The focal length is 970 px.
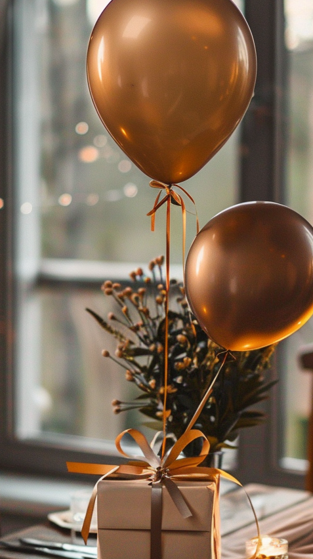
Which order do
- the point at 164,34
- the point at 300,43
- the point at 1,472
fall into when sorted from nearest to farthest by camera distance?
1. the point at 164,34
2. the point at 300,43
3. the point at 1,472

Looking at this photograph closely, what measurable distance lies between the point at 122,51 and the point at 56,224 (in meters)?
2.04

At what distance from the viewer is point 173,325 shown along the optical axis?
1472mm

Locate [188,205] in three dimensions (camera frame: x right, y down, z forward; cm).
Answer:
(10, -22, 289)

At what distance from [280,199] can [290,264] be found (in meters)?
1.70

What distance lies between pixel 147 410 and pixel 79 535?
289mm

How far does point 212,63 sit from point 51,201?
207 centimetres

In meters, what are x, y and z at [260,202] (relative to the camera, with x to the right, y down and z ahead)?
(0.12, -0.09, 1.16)

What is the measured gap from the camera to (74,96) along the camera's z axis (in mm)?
3106

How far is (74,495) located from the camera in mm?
1620

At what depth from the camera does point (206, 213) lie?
2.93m

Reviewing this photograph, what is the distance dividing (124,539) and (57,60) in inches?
89.1

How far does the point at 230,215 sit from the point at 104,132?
6.43ft

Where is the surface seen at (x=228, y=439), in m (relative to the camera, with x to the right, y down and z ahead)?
(0.11, 0.24, 1.44)

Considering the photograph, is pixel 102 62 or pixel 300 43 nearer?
pixel 102 62

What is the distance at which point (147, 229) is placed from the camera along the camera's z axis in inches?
119

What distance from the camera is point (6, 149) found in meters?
3.21

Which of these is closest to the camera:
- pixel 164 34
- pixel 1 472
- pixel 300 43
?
pixel 164 34

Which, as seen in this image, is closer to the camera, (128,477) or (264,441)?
(128,477)

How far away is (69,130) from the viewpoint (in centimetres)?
312

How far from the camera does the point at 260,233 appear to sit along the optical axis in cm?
113

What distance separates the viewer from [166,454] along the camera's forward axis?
1.30 metres

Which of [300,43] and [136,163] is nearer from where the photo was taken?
[136,163]
